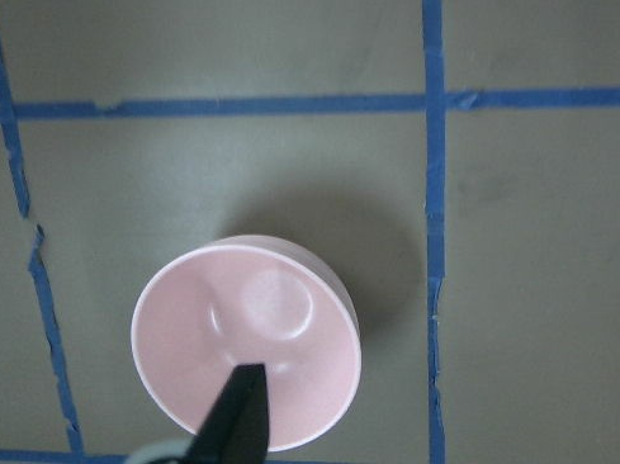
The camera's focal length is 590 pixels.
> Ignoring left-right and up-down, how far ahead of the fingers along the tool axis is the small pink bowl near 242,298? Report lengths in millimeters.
Roughly 180 mm ahead of the tips.
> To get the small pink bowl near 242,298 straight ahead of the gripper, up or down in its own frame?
Move down.
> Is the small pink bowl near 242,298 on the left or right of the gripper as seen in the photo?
For the small pink bowl near 242,298, it's left.
